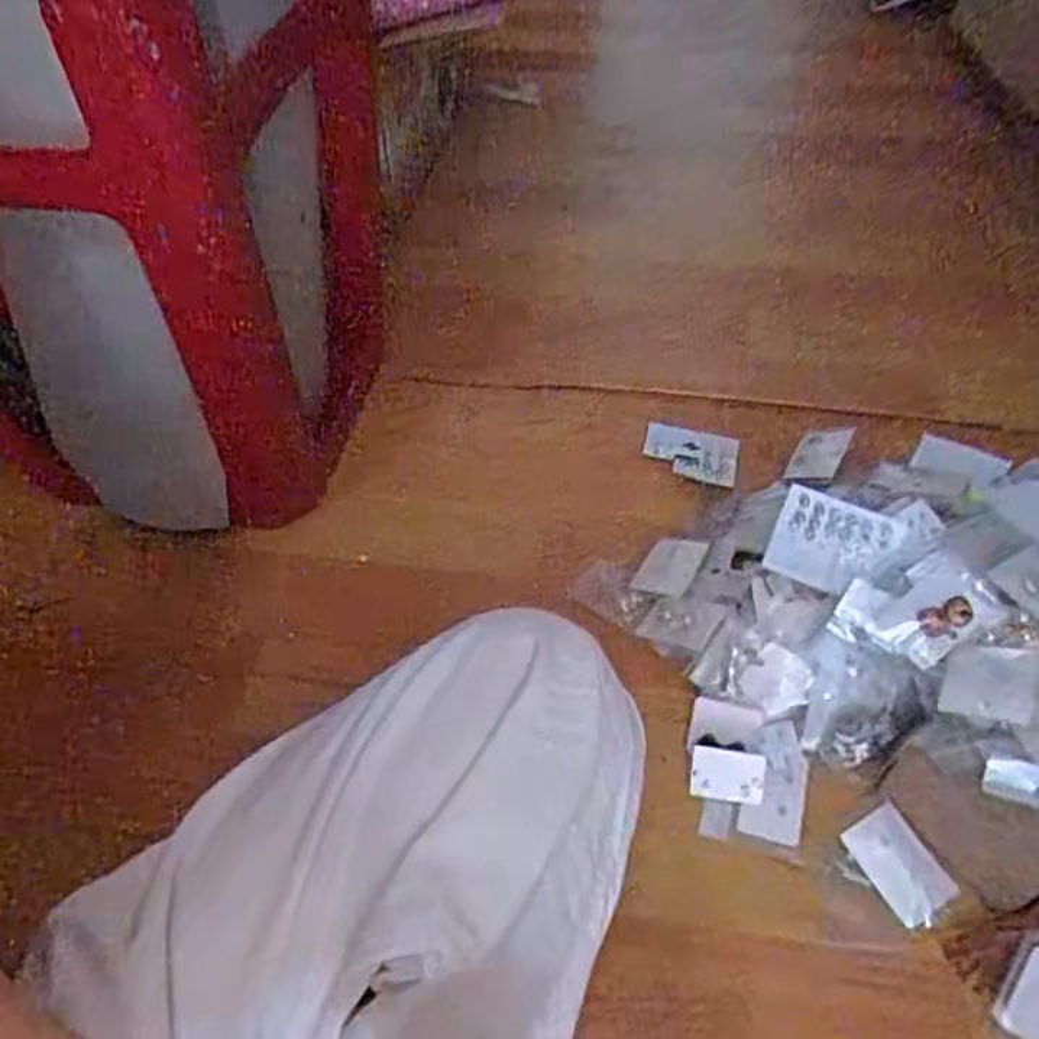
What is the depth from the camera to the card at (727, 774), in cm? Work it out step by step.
Edge pixels: (689, 770), (765, 780)
True size across the view ≈ 5.2 cm
Size in pixels = sqrt((765 - 689)^2 + (780 - 770)^2) = 77 px
Focal length ≈ 830 px
Depth = focal length * true size / size in pixels = 830 * 5.2 / 77 = 56.1 cm
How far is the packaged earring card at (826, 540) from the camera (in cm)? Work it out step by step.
Edge pixels: (783, 502), (899, 546)
True size across the view ≈ 9.0 cm
Size in pixels = sqrt((899 - 783)^2 + (546 - 502)^2) = 124 px
Depth = focal length * true size / size in pixels = 830 * 9.0 / 124 = 60.2 cm
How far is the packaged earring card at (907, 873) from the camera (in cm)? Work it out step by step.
Edge pixels: (858, 820), (936, 919)
True size across the view ≈ 8.2 cm
Size in pixels = sqrt((936 - 858)^2 + (919 - 820)^2) = 126 px
Depth = focal length * true size / size in pixels = 830 * 8.2 / 126 = 54.0 cm
